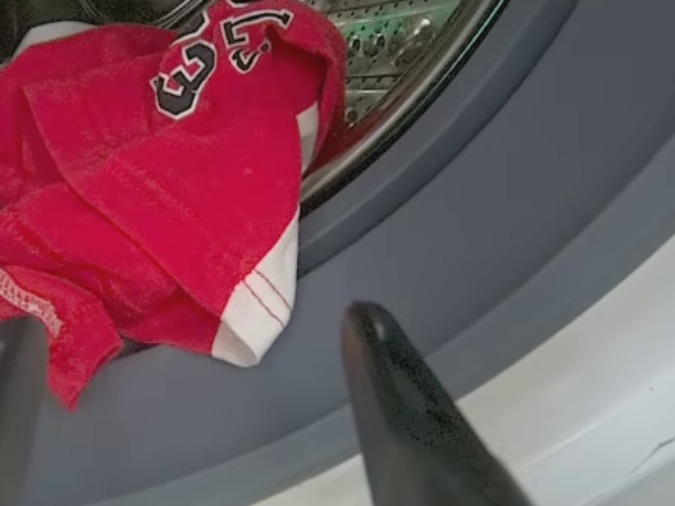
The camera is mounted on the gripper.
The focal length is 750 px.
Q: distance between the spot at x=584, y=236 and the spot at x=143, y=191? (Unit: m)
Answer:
Around 0.103 meters
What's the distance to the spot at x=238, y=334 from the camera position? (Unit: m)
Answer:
Around 0.188 meters
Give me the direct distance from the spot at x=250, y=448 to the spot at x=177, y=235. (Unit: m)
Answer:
Around 0.057 meters
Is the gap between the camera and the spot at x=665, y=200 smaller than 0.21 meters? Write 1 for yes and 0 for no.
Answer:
1
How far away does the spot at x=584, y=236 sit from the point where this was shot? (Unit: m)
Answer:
Around 0.164 meters
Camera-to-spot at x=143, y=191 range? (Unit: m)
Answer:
Around 0.187 meters
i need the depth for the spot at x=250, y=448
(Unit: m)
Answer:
Around 0.190 meters
